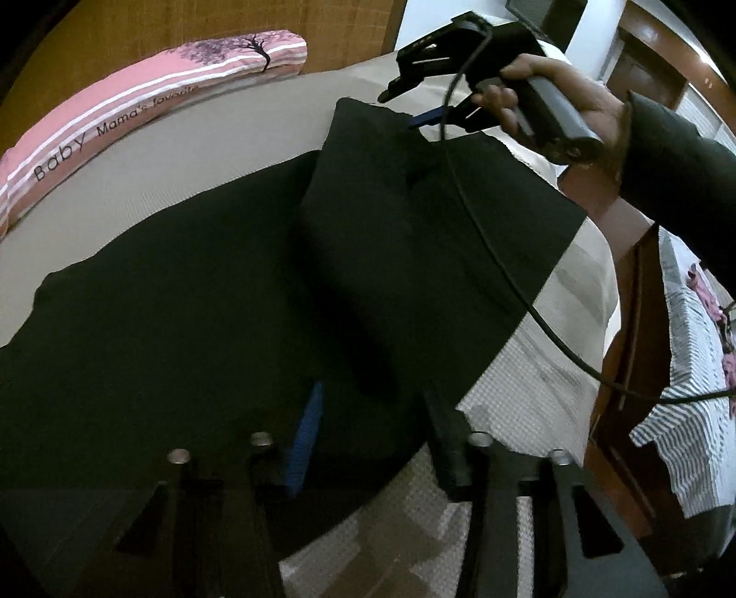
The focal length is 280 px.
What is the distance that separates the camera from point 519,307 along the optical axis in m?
0.175

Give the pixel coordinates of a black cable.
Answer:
(506, 276)

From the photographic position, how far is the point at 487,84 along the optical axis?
162 mm

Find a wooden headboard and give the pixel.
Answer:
(184, 32)

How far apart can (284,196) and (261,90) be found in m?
0.326

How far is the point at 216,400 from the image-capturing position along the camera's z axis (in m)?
0.112

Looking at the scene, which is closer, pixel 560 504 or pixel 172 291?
pixel 560 504

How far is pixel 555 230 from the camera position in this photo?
0.232 m

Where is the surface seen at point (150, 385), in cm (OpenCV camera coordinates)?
(-10.8, 3.6, 10.6)

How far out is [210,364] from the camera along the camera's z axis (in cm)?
11.9

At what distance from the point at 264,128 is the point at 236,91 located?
0.181 metres

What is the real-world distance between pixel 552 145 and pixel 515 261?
0.095 metres

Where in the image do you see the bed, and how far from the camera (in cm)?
(529, 391), 14.8 cm

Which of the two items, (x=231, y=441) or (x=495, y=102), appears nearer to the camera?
(x=231, y=441)

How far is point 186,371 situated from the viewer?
0.376 feet

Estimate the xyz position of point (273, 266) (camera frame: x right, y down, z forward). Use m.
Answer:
(-0.053, -0.026, 0.150)

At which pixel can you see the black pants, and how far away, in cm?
(192, 321), 12.6 cm

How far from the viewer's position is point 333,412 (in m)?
0.120

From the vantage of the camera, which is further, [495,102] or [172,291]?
[495,102]

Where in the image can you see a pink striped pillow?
(137, 111)

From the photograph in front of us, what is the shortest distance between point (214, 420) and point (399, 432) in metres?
0.085

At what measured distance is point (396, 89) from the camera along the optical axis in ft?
0.710
